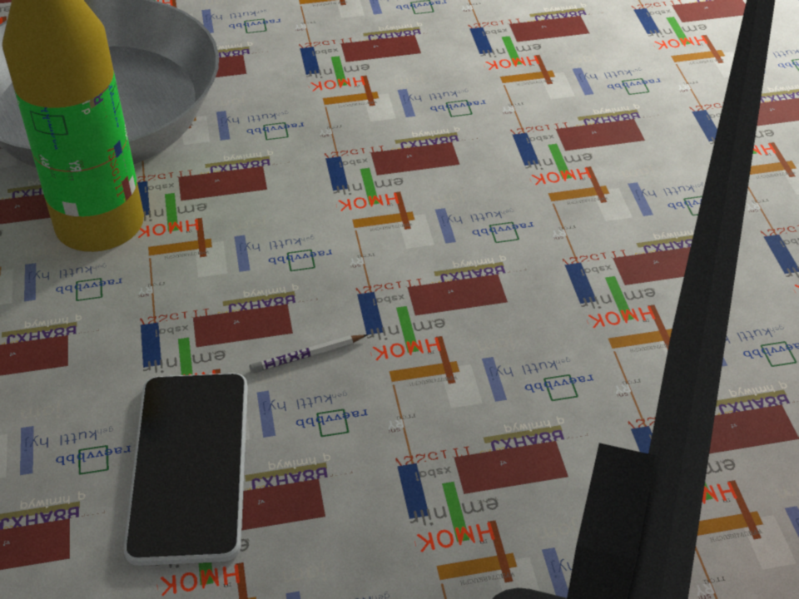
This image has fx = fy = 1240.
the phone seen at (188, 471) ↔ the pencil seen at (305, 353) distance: 5.3 inches
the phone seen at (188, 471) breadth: 3.1 inches
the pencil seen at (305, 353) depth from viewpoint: 37.3 inches
